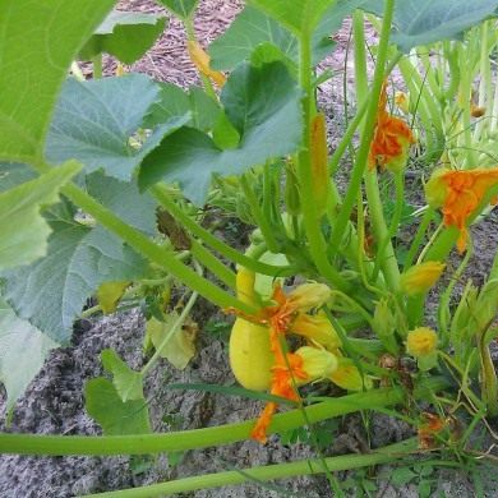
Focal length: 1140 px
Depth order question: does the green stem at column 308, row 174 come after the yellowing leaf at column 173, row 340 going away from the camera?
A: No
B: Yes
A

For the large green leaf at column 248, row 116 and the yellow squash fruit, whose distance to the camera is larger?
A: the yellow squash fruit
B: the large green leaf
A

whats closer to the camera the spot at column 17, row 377 or the spot at column 240, row 82
A: the spot at column 240, row 82
B: the spot at column 17, row 377
A

Tell me if the spot at column 459, row 330 is farther away than the spot at column 79, row 362.
A: Yes
B: No
B

